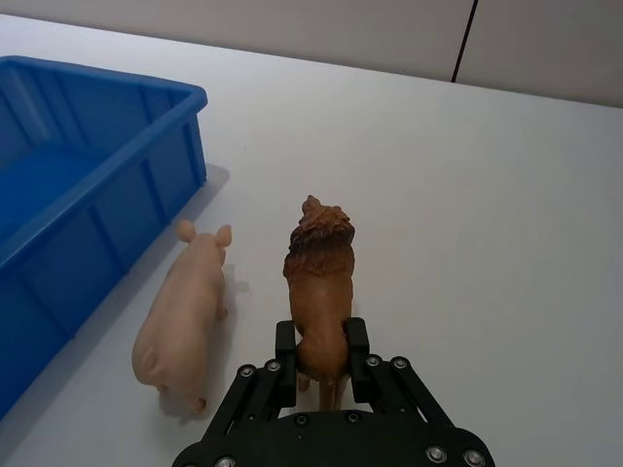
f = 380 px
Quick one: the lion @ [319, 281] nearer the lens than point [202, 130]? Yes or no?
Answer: yes
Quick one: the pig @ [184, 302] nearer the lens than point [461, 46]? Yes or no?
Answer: yes
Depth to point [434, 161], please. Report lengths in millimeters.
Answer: 343 mm
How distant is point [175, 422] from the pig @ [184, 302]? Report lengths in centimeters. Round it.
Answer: 6 cm
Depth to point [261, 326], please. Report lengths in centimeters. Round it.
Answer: 22 cm
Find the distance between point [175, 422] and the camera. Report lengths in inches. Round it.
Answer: 7 in
